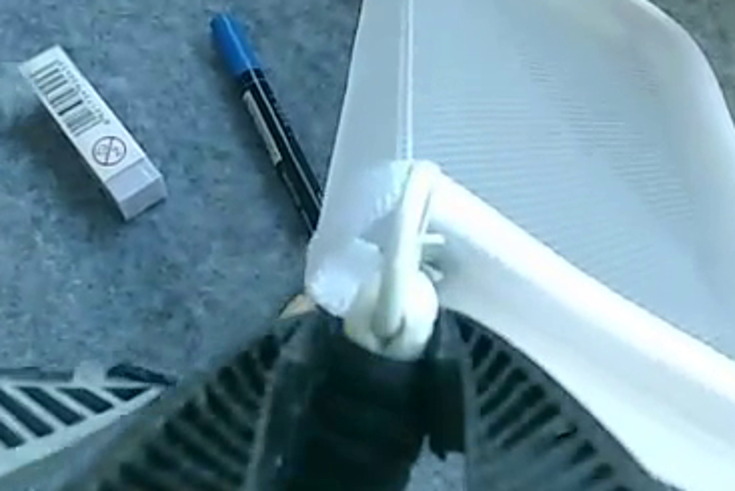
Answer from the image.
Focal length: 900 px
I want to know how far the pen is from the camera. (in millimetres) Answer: 305
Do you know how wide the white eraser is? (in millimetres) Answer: 16
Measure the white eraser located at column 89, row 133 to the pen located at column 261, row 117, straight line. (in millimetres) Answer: 55
